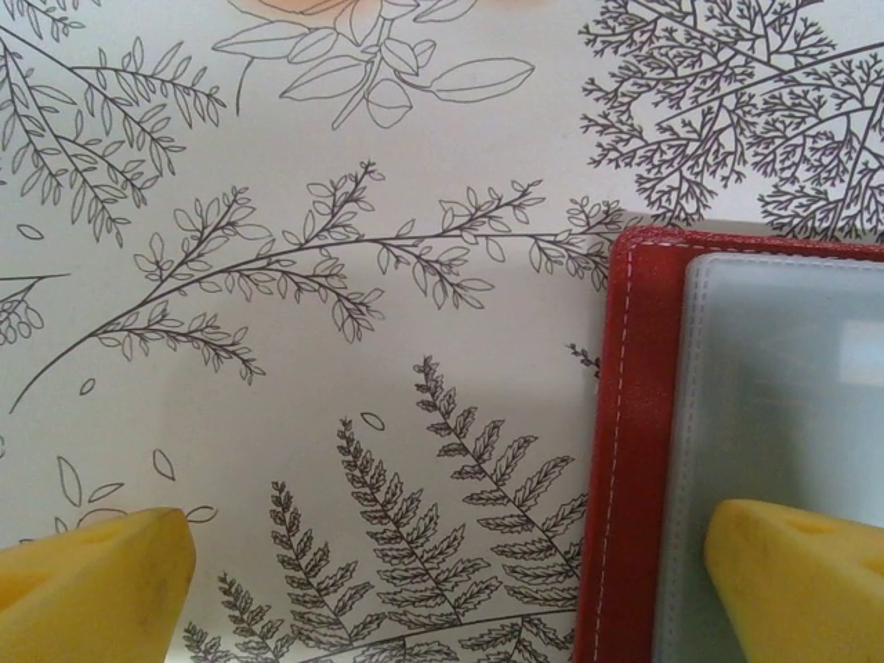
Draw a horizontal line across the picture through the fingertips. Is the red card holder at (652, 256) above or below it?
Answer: In the picture, the red card holder at (652, 256) is above the fingertips.
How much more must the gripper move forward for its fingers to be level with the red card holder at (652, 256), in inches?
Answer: About 1.0 in along the axis.
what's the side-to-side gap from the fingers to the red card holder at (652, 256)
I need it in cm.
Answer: 3.6 cm to the right, approximately.
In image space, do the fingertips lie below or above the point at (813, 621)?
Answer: The fingertips appear above the point at (813, 621) in the image.
